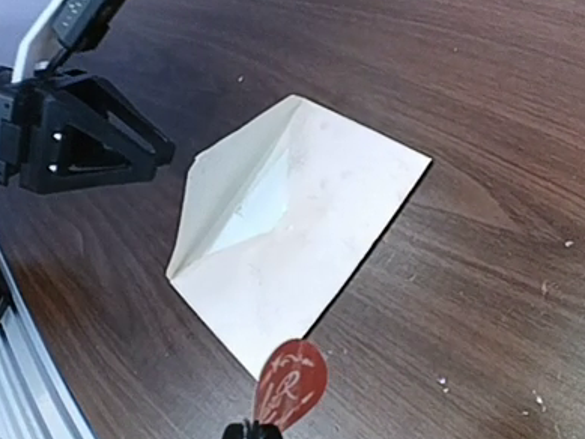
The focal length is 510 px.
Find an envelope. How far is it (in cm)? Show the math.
Location: (290, 200)
Edge pixels: (201, 317), (345, 117)
Apparent span = sqrt((345 - 201)**2 + (317 - 117)**2) = 246 px
Physical span ~ 16.1 cm
Depth = focal length * physical span / apparent span = 510 * 16.1 / 246 = 33.4 cm
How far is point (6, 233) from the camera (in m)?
0.55
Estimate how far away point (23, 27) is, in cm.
65.7
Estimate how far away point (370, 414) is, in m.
0.23
